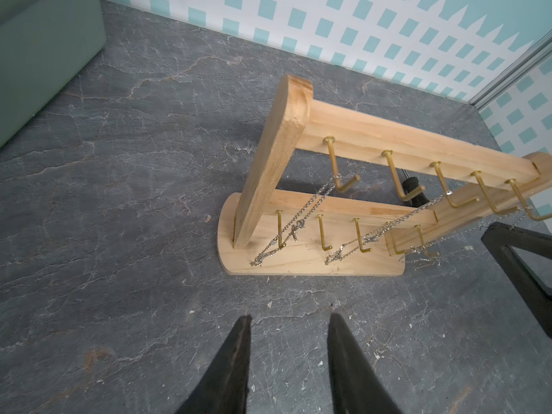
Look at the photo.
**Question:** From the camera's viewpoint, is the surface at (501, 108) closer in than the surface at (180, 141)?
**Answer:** No

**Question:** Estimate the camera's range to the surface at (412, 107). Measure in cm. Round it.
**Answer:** Approx. 51 centimetres

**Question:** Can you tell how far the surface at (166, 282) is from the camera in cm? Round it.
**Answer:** Approx. 23 centimetres

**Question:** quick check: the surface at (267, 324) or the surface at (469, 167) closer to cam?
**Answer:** The surface at (469, 167)

